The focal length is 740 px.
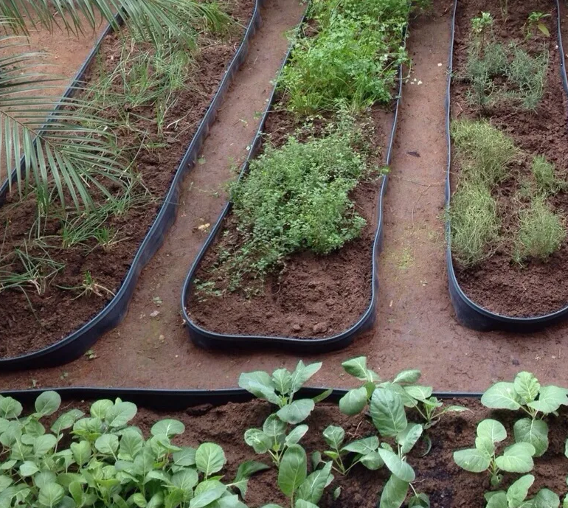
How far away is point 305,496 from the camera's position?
2507 mm

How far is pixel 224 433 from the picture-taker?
2.98m

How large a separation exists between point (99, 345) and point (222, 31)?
2.61 m

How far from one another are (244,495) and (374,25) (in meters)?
3.37

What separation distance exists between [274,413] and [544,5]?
3.88 metres

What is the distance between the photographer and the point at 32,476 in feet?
9.00

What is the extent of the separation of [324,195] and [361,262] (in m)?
0.40

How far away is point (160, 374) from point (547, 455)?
175cm

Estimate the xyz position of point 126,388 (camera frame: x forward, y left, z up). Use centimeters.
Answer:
(328, 69, -59)

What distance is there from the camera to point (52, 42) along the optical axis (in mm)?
5582

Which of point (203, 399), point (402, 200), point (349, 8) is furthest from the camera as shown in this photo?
point (349, 8)

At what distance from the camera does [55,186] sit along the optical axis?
4.19 metres

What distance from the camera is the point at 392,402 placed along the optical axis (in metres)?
2.63

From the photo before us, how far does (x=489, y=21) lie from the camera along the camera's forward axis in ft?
15.9

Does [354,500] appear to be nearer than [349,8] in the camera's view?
Yes

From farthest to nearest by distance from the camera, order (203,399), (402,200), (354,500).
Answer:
1. (402,200)
2. (203,399)
3. (354,500)

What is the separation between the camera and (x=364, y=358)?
2.90 m

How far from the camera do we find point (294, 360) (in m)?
3.43

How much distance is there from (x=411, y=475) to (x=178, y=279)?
6.11 ft

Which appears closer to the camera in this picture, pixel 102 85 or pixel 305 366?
pixel 305 366

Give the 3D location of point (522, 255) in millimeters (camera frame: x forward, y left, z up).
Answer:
(3593, -1175, -7)

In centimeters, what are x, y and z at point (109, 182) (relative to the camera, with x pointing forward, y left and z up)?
(429, 100, 41)

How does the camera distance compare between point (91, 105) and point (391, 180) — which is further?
point (391, 180)
